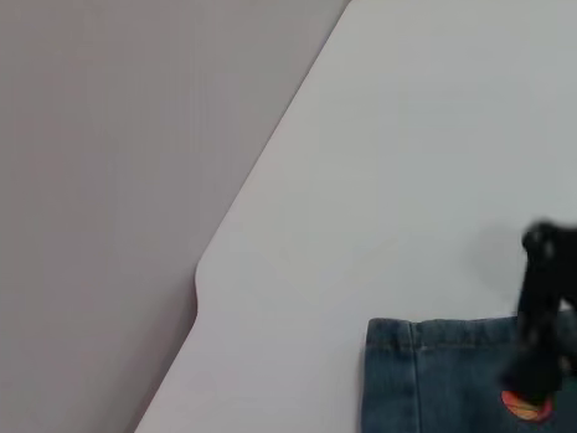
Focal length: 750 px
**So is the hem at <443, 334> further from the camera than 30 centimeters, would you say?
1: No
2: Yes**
2: Yes

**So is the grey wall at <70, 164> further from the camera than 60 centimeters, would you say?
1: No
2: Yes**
1: No

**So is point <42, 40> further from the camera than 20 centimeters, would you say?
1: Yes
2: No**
1: Yes

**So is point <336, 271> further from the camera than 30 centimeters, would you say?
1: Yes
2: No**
1: Yes

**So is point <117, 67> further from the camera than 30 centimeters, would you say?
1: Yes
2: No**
1: Yes

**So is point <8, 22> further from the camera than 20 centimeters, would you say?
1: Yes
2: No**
1: Yes

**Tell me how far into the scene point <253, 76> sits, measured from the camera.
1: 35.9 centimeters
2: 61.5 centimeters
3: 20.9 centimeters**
2: 61.5 centimeters

